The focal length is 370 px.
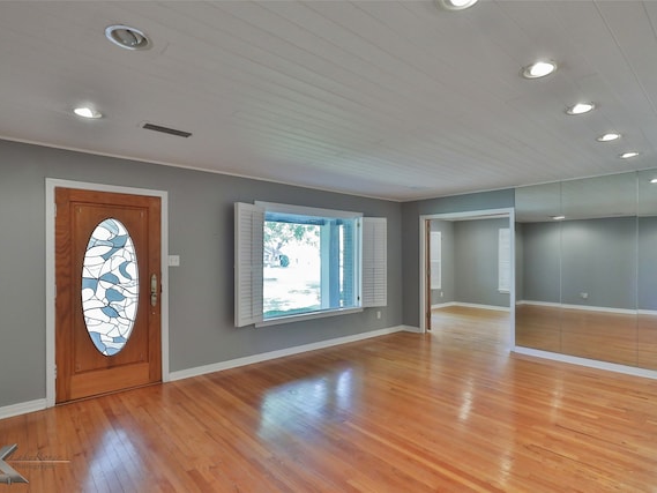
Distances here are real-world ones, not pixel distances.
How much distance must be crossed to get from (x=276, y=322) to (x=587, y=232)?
167 inches

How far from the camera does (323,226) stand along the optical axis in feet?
19.4

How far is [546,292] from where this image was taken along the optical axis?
5.03 m

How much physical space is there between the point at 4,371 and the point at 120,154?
2.16 meters

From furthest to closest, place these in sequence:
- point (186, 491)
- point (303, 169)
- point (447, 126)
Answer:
1. point (303, 169)
2. point (447, 126)
3. point (186, 491)

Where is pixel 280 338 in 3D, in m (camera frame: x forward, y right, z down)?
(5.08, -0.65, 1.26)

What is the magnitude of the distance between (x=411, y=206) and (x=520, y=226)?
1.97m

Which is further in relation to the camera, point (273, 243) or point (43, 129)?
point (273, 243)

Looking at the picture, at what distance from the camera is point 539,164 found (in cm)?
397

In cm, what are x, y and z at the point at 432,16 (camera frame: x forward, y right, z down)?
(151, 43, -95)

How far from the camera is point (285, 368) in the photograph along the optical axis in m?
4.57

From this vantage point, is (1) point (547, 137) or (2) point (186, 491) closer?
(2) point (186, 491)

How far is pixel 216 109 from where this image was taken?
2544 mm

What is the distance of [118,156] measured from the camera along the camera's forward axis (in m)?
3.84

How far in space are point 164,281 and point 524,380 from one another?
13.6ft

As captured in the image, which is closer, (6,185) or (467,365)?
(6,185)

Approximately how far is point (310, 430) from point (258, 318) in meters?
1.91

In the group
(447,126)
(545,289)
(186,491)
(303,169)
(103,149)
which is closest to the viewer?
(186,491)

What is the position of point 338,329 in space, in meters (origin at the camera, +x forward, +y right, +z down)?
(5.78, 0.17, 1.30)

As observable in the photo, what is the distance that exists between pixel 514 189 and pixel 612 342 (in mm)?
2346

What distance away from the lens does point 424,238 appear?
6545 millimetres

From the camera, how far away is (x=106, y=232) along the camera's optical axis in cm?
381

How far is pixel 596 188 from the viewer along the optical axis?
4.61 m
